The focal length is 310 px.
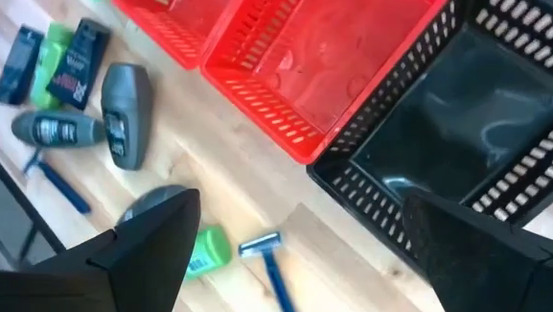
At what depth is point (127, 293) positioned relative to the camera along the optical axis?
0.216 ft

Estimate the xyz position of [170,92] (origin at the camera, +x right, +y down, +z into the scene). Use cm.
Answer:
(-10.8, -6.5, 31.8)

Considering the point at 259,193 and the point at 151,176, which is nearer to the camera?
the point at 259,193

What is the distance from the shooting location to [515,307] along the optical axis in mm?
68

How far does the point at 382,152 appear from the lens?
239mm

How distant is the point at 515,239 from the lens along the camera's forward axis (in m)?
0.070

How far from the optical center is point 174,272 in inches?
3.44

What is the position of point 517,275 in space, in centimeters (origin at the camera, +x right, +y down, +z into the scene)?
(5.2, 2.5, 6.6)

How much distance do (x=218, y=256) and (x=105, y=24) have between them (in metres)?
0.282

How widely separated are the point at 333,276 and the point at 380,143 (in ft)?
0.390

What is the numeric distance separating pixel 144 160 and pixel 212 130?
0.096 m

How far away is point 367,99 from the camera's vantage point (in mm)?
190

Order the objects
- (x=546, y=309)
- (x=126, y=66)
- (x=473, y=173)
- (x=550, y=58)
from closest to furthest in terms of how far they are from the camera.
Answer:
1. (x=546, y=309)
2. (x=550, y=58)
3. (x=473, y=173)
4. (x=126, y=66)

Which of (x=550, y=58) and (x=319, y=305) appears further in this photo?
(x=319, y=305)

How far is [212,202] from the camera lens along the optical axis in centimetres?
30.9

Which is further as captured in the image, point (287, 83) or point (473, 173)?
point (287, 83)

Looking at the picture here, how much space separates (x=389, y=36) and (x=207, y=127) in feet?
0.585

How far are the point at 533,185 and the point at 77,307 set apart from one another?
0.705 ft

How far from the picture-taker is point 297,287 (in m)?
0.281

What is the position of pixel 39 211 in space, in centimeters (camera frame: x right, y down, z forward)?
(-32.4, 7.6, 42.6)

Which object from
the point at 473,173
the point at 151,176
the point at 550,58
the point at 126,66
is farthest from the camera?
the point at 151,176

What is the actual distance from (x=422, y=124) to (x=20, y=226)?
0.537 m

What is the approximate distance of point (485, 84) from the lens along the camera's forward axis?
0.682 feet
